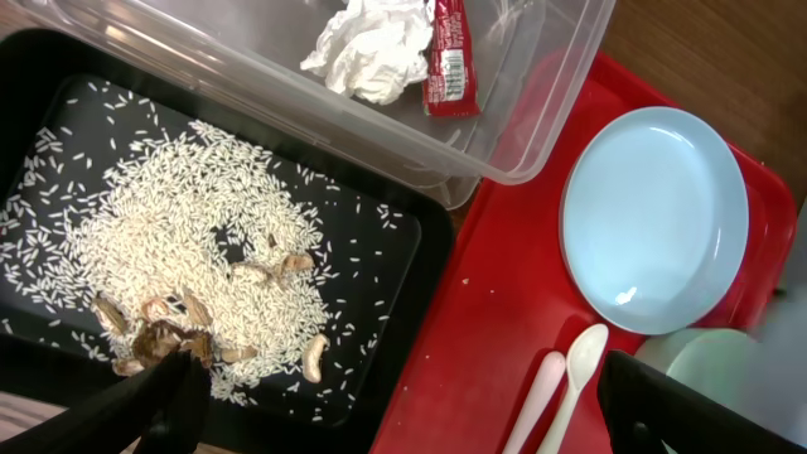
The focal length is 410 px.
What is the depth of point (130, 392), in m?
0.07
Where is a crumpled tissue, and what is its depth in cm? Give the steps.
Location: (372, 52)
Edges: (309, 52), (423, 52)
Size in pixels = 423 - 309 = 114 px
Physical size ~ 7.2 cm
Distance = focal length * physical size / size in pixels = 410 * 7.2 / 114 = 25.9 cm
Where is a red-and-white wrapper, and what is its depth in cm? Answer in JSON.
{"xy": [448, 57], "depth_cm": 27.4}
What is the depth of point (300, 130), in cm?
27.7
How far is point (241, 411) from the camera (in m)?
0.27
